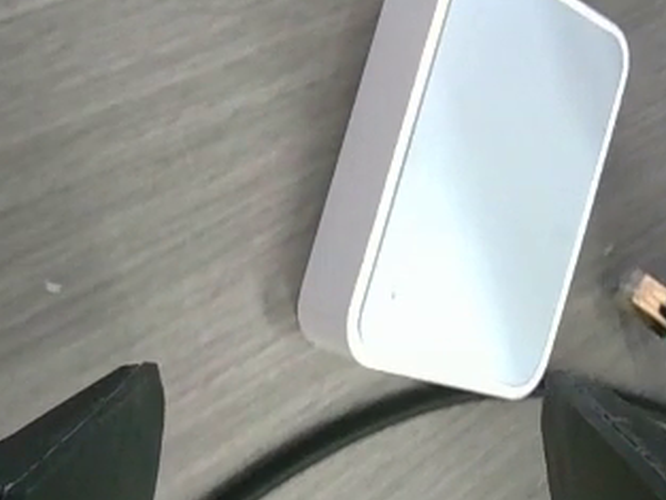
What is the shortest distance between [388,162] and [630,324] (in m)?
0.13

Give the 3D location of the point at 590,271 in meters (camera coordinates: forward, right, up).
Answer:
(0.286, 0.081, -0.007)

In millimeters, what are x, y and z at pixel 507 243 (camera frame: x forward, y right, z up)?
(234, 45, 1)

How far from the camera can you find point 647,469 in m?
0.10

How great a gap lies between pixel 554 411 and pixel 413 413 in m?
0.11

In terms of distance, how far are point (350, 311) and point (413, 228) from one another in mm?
25

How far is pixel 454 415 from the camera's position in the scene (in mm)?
262

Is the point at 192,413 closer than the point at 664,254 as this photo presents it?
Yes

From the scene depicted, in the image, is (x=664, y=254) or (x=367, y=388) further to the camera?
(x=664, y=254)

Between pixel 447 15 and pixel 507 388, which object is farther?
pixel 507 388

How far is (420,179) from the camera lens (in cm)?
21.6

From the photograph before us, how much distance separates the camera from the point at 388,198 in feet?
0.69

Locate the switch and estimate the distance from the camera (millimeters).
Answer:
(464,167), 223 millimeters

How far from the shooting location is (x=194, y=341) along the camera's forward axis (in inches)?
8.37

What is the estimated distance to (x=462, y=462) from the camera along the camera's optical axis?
0.873ft

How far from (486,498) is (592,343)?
0.200 feet

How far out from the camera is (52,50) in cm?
18.6

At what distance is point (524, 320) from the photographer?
241 millimetres
